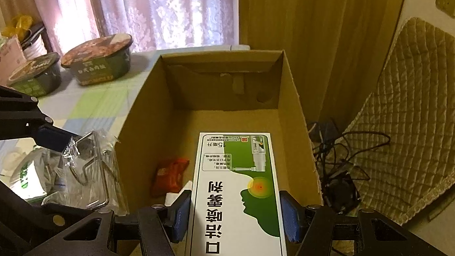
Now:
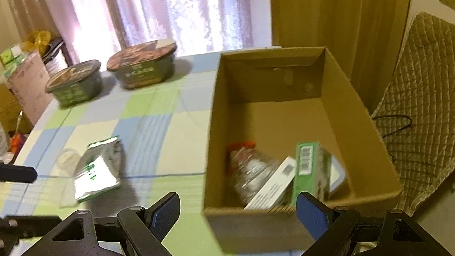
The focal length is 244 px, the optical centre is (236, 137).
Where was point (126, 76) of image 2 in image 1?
[79, 73]
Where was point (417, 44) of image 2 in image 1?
[405, 52]
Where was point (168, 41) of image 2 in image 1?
[125, 36]
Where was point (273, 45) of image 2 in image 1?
[239, 44]
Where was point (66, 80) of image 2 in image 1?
[25, 74]
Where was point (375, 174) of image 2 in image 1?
hidden
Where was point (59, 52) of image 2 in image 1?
[39, 37]
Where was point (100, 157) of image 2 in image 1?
[32, 164]
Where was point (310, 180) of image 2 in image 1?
hidden
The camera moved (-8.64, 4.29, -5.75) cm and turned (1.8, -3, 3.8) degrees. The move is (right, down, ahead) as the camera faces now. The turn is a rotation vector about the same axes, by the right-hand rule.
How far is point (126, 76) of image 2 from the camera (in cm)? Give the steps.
Match in image 1: (79, 73)
Lens distortion: too large to triangulate
Depth by eye ~ 59.6 cm
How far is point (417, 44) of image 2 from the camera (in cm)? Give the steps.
Match in image 1: (405, 52)
Lens distortion: too large to triangulate
Depth by eye ~ 54.7 cm
